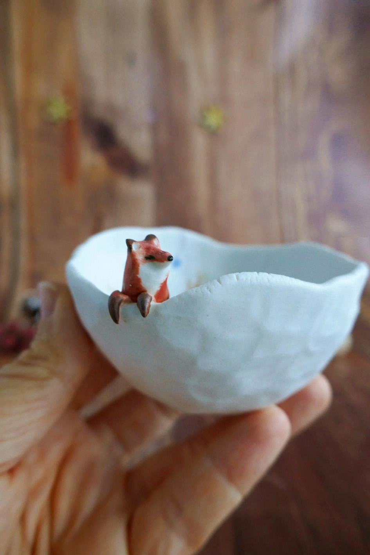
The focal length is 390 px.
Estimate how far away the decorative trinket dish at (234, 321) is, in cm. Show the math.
Opposite edges: (66, 277), (359, 310)
Actual span ≈ 9.5 cm
Span in the image = sqrt((359 - 66)^2 + (310 - 277)^2) = 295 px
Distance from the camera = focal length * actual span / span in the image = 390 * 9.5 / 295 = 12.6 cm
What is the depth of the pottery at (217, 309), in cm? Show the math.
Opposite edges: (65, 276), (360, 309)
Actual span ≈ 9.5 cm
Span in the image = sqrt((360 - 65)^2 + (309 - 276)^2) = 297 px
Distance from the camera = focal length * actual span / span in the image = 390 * 9.5 / 297 = 12.5 cm
